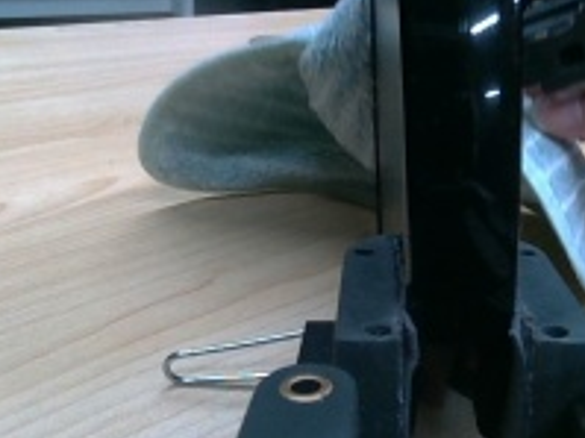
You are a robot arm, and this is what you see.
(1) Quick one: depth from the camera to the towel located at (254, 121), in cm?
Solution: 29.6cm
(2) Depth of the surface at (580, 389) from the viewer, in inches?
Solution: 2.9in
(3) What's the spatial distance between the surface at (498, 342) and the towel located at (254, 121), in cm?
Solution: 22.7cm
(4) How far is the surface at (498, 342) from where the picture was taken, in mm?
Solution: 81mm
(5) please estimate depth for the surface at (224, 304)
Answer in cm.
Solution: 25.1cm
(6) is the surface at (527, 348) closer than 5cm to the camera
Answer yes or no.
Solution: no
